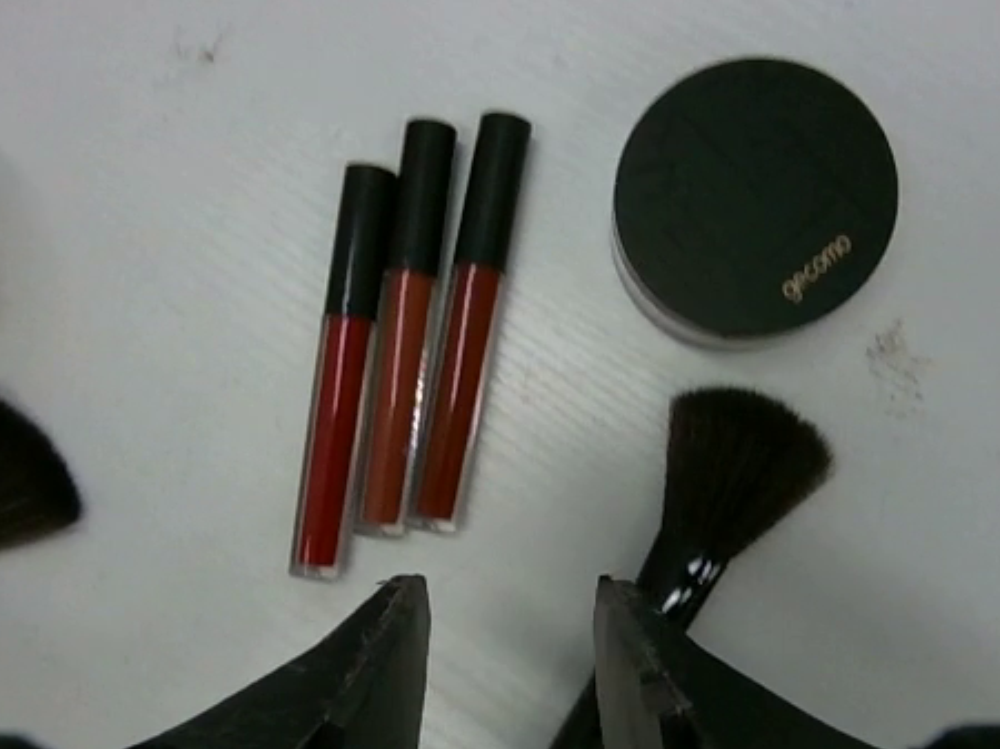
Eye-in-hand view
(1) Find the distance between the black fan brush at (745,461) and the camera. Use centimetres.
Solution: 20.4 centimetres, roughly.
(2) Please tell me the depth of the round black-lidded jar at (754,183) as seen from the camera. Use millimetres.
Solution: 191 millimetres.
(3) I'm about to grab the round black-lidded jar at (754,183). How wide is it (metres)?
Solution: The round black-lidded jar at (754,183): about 0.061 metres.
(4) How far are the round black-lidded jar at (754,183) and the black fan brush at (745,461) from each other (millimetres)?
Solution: About 62 millimetres.
